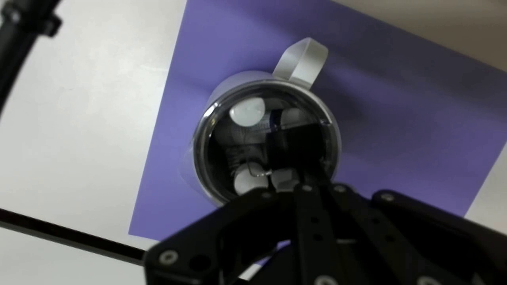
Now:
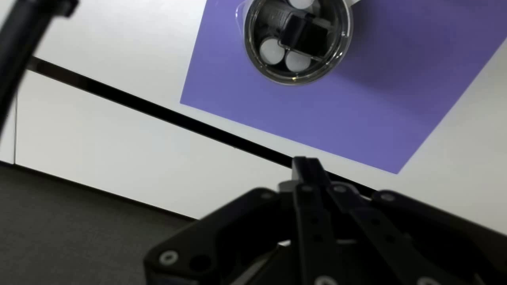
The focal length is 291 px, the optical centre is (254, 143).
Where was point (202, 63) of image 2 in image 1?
[156, 184]
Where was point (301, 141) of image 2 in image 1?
hidden
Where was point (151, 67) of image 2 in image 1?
[90, 194]
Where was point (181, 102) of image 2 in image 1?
[130, 233]
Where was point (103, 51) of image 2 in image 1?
[27, 179]
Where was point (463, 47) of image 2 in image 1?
[466, 148]
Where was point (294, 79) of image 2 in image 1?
hidden
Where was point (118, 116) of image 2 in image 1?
[47, 255]
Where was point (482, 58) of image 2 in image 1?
[490, 158]
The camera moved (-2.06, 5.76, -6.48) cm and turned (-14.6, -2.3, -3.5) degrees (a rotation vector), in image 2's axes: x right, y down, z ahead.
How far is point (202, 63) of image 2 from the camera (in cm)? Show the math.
In image 1: (156, 184)
Lens distortion: small
Without the rotation = (156, 184) rotated by (14.6, 2.3, 3.5) degrees = (169, 104)
Disparity in y = 104 - 63 = 41 px
Pixels from centre = 104 - 143 = -39 px
Depth = (focal length * move down - pixels from centre * move ahead) / disparity = (291 * 5.76 - (-39) * (-6.48)) / 41 = (1676.16 - 252.72) / 41 = 1423.44 / 41 = 34.7 cm
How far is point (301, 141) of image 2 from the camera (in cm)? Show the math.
In image 1: hidden, so can't triangulate
Depth ≈ 39.8 cm
